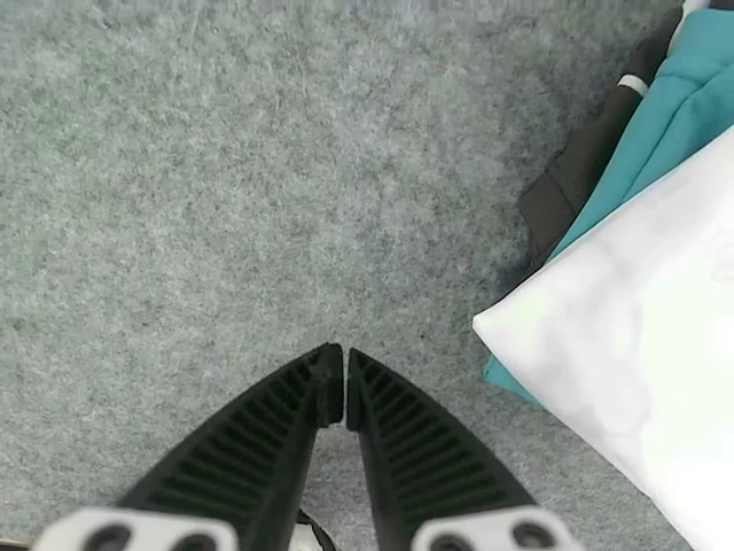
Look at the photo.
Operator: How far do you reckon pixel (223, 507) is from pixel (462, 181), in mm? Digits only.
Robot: 177
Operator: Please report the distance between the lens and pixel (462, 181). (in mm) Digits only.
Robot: 228
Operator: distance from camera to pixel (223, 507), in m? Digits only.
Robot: 0.081
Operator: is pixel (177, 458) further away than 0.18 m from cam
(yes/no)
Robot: no
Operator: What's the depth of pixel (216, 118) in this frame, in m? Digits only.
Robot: 0.217
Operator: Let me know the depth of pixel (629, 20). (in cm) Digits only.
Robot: 21.0
